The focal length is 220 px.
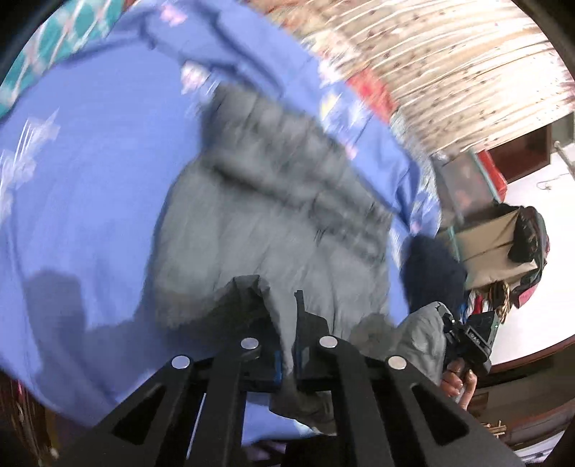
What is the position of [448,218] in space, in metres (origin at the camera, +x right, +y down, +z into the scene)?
(0.960, -0.156, 1.069)

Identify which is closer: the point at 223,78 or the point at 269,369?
the point at 269,369

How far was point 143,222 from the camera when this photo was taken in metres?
0.207

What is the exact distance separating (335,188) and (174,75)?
1.272 ft

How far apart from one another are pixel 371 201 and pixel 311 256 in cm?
25.7

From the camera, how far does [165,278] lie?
0.182 m

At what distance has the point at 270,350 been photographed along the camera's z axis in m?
0.077

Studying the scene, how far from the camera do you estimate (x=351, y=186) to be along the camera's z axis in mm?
411

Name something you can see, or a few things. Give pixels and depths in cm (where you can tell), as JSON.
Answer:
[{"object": "dark blue garment", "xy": [431, 273], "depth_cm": 61.3}, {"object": "grey quilted puffer jacket", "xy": [273, 223], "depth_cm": 29.5}, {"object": "blue bedsheet", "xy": [89, 200]}, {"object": "cardboard box", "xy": [492, 241]}]

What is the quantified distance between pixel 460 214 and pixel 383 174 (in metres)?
0.841

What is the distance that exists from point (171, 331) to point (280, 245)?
0.169m

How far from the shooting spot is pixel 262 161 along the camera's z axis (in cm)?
28.0

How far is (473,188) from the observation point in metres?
1.043

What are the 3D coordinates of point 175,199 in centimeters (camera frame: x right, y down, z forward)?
(-12.4, -5.0, 22.0)

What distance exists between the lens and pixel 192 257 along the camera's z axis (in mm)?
204

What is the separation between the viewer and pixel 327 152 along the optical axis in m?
0.365

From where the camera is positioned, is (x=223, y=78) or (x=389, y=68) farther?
(x=389, y=68)

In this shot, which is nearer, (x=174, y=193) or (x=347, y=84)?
(x=174, y=193)
